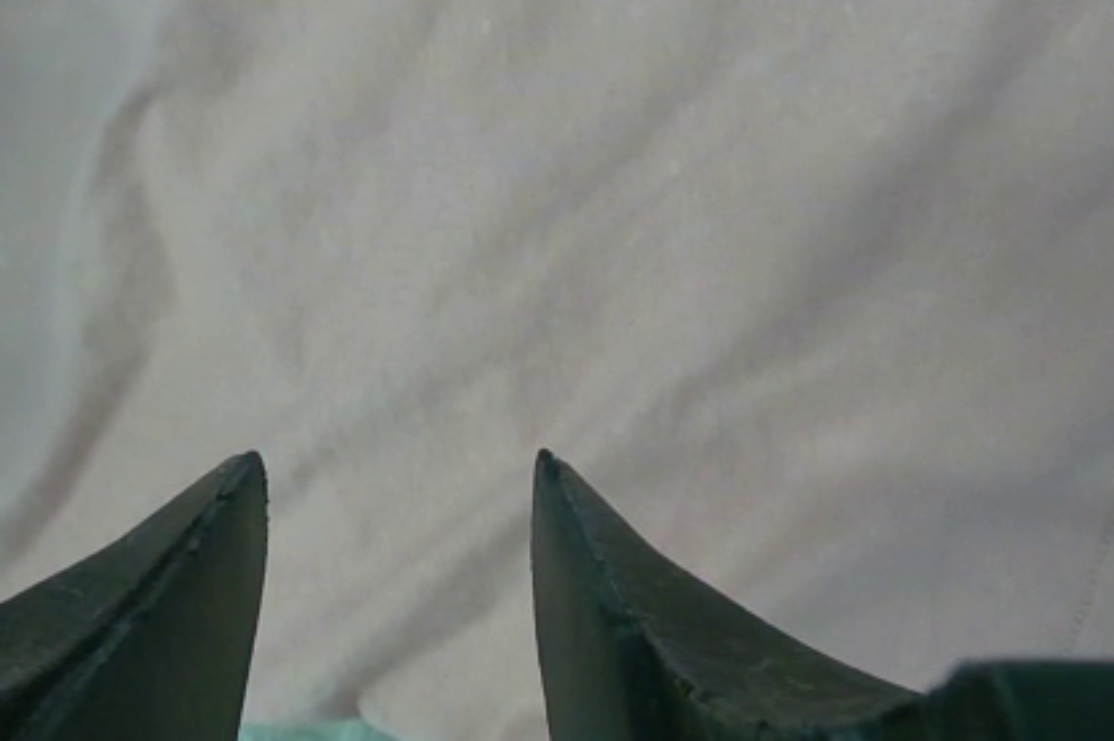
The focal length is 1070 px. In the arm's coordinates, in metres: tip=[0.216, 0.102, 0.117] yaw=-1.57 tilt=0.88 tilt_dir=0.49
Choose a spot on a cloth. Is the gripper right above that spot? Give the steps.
Cloth: pixel (739, 109)
Going straight down, the gripper lands at: (654, 377)
Gap right in the image ≈ 0.017 m
Gap up in the image ≈ 0.059 m
Image right, in the arm's axes = (cos(yaw), sin(yaw)) = (cos(-1.57), sin(-1.57)) = (0.001, -1.000)
Image up, in the arm's axes = (-sin(yaw), cos(yaw)) = (1.000, 0.001)
Move = gap right * image right + gap up * image up = 0.017 * (0.001, -1.000) + 0.059 * (1.000, 0.001) = (0.059, -0.017) m
Goal = tip + move = (0.216, 0.102) + (0.059, -0.017) = (0.275, 0.085) m
Distance to move = sqrt(0.059^2 + (-0.017)^2) = 0.061 m
Lined up (within 0.02 m)? 0.061 >= 0.02, so no
